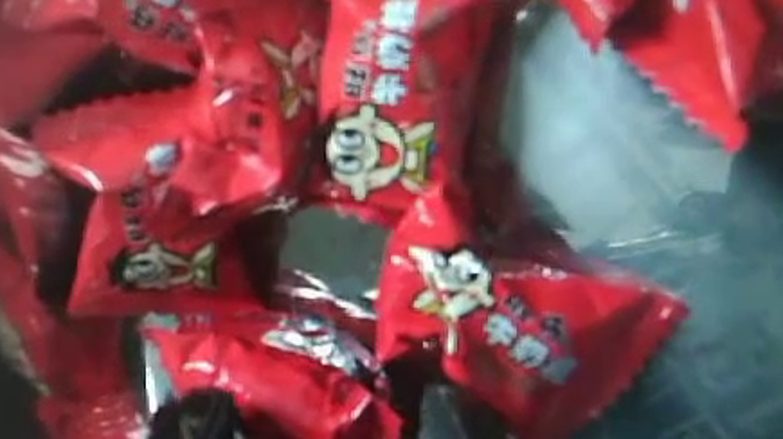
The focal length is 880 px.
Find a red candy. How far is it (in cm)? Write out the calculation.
Pixel: (546, 340)
Edge pixels: (384, 264), (625, 385)
Size in pixels = sqrt((625 - 384)**2 + (385 - 264)**2) = 270 px
Physical size ~ 3.4 cm
Distance = focal length * physical size / size in pixels = 880 * 3.4 / 270 = 11.1 cm
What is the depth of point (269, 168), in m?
0.12
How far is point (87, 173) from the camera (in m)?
0.13
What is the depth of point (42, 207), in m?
0.15
